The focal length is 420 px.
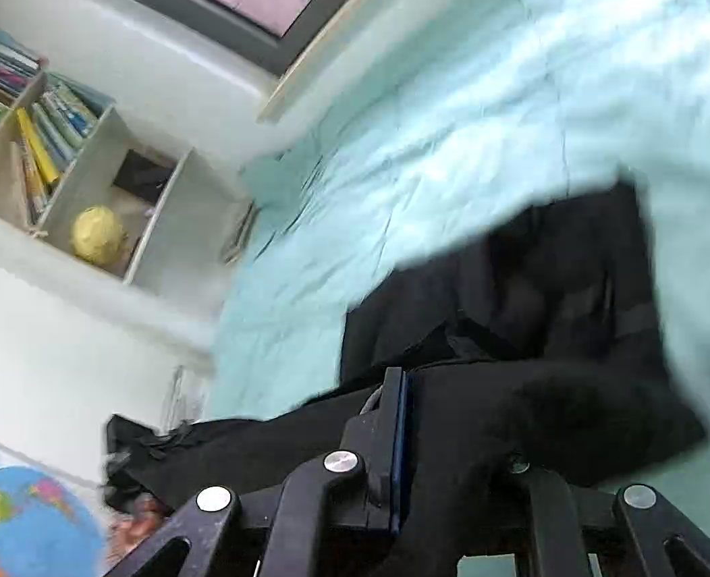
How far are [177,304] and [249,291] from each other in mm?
273

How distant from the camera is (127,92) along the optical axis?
118.7 centimetres

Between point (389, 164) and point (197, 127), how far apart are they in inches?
32.39

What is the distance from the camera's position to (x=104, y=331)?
50.12 inches

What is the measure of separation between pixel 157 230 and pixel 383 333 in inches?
43.65

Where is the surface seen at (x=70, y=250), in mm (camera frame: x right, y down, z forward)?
(-994, -116, 1194)

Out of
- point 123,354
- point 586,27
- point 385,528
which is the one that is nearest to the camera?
point 385,528

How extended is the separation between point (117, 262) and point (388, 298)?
41.88 inches

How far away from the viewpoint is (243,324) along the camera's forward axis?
1.27 metres

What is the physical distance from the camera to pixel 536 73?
22.39 inches

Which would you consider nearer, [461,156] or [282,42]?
[461,156]

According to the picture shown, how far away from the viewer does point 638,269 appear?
13.22 inches

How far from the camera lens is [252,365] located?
43.78 inches

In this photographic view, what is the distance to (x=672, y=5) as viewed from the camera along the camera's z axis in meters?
0.34

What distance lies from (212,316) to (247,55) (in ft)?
2.92

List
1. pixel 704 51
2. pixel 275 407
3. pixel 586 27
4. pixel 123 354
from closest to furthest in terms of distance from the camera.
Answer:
pixel 704 51, pixel 586 27, pixel 275 407, pixel 123 354

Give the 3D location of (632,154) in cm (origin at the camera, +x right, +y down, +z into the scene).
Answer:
(31.6, -15.7, 38.6)

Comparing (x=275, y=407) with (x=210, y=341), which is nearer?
(x=275, y=407)

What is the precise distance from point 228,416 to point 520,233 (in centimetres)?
98.9

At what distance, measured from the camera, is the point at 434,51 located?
31.98 inches

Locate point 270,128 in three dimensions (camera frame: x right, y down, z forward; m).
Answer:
(-0.281, -0.503, 1.251)

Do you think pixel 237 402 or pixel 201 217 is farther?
pixel 201 217

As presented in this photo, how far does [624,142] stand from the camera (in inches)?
15.78
